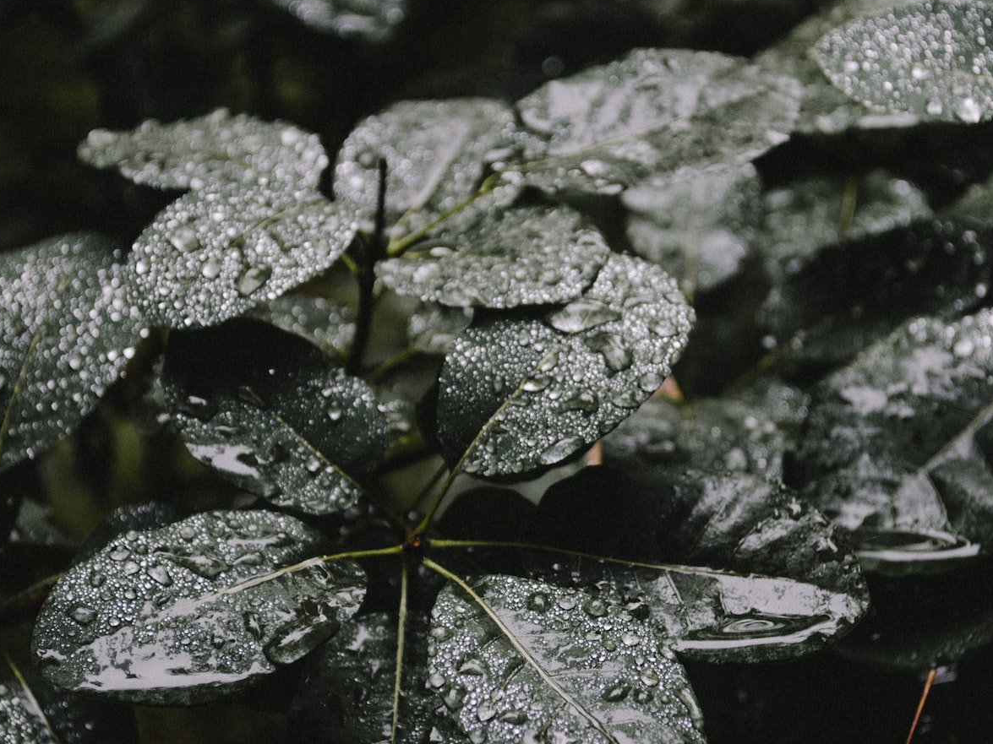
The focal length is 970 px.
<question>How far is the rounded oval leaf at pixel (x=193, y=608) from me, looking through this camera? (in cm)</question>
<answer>Somewhere near 14.5 cm.</answer>
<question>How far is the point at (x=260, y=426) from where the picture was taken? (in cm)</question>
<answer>The depth is 16.6 cm.</answer>
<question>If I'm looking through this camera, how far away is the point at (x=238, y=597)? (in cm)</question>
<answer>Close to 14.8 cm.</answer>
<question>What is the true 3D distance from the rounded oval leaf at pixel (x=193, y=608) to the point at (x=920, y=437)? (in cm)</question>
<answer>Just about 12.8 cm.</answer>
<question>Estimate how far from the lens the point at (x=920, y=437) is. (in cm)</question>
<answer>Approximately 18.0 cm.</answer>
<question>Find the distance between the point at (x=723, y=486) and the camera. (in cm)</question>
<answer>Its depth is about 16.8 cm.</answer>
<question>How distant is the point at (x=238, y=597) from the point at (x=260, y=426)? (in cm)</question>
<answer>Approximately 3.1 cm.</answer>
